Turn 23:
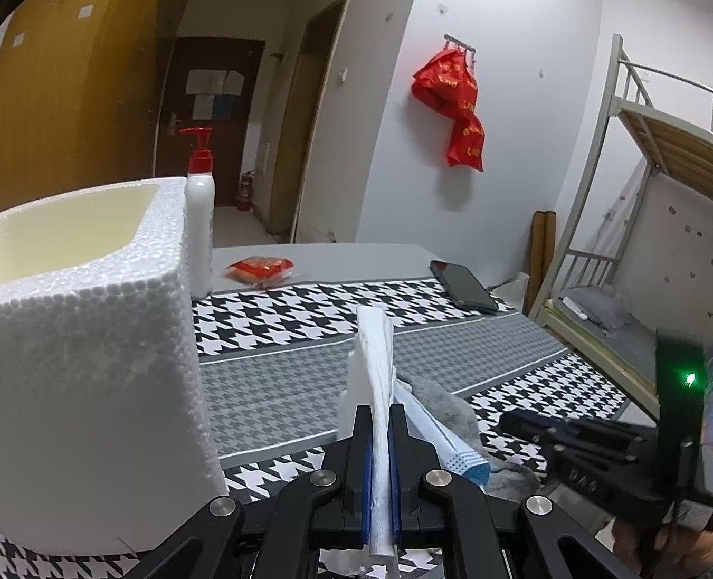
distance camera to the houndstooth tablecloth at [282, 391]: 261 mm
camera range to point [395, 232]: 1593 mm
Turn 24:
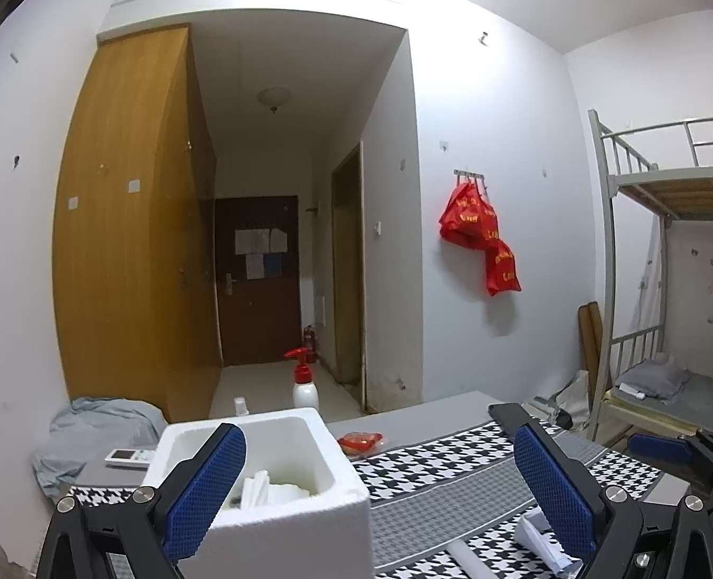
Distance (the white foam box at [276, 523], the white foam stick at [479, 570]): 235 mm
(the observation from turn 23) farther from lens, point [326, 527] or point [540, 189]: Point [540, 189]
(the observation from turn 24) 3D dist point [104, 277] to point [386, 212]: 1589 mm
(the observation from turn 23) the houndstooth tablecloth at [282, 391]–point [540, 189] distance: 2292 mm
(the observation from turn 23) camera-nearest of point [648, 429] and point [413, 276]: Point [648, 429]
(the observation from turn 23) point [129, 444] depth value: 82 mm
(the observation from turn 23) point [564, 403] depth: 300 mm
